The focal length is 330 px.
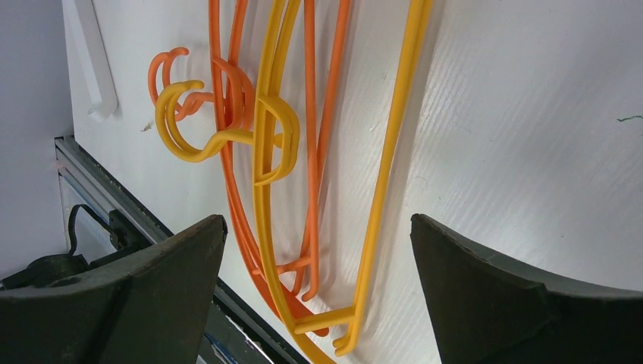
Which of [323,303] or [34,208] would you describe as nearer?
[323,303]

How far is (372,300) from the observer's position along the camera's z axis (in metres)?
0.262

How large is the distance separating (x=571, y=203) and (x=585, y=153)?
0.027 meters

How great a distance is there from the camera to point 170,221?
16.53 inches

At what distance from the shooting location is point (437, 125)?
198 mm

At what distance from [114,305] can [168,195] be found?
0.363 meters

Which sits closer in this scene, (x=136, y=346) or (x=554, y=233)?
(x=136, y=346)

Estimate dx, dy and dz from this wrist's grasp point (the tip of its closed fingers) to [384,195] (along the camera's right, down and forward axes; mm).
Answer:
(45, -9, 68)

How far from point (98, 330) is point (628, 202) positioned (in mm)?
214

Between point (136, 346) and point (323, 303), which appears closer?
point (136, 346)

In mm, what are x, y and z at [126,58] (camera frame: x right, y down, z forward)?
(-227, -146, 380)

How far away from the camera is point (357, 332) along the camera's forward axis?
0.253 meters

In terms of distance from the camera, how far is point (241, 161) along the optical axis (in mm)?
310

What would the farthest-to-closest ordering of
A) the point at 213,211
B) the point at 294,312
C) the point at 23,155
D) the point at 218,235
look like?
the point at 23,155
the point at 213,211
the point at 294,312
the point at 218,235

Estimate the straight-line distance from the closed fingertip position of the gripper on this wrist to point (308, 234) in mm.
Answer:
122

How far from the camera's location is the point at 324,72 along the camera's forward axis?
233 millimetres

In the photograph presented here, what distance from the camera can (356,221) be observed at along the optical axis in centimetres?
25.0

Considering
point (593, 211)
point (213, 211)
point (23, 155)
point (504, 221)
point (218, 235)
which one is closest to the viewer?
point (218, 235)

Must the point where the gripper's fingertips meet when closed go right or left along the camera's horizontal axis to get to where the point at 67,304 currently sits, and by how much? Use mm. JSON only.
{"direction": "left", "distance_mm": 43}

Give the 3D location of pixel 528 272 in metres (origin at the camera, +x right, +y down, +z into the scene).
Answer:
(0.053, 0.023, 0.083)

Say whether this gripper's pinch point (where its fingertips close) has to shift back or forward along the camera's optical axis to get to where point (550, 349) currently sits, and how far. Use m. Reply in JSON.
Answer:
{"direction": "back", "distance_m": 0.088}

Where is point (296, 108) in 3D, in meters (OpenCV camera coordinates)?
(-0.018, -0.058, 0.254)

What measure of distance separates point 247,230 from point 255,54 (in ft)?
0.490

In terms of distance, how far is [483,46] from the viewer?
0.174 metres

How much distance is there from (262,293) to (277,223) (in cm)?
7.1

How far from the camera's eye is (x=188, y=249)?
0.108 meters

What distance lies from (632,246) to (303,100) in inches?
8.28
